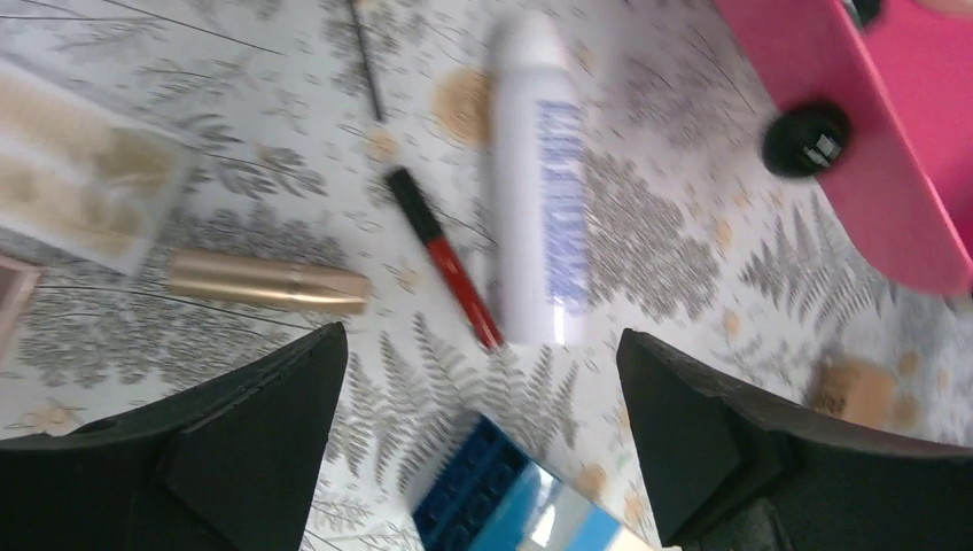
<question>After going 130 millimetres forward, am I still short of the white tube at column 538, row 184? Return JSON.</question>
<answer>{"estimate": false}</answer>
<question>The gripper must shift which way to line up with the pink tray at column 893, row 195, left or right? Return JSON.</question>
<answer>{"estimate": "right"}</answer>
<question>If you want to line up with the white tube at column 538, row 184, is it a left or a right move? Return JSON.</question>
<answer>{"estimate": "right"}</answer>
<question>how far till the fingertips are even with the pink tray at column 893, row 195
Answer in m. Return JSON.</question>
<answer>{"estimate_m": 0.06}</answer>
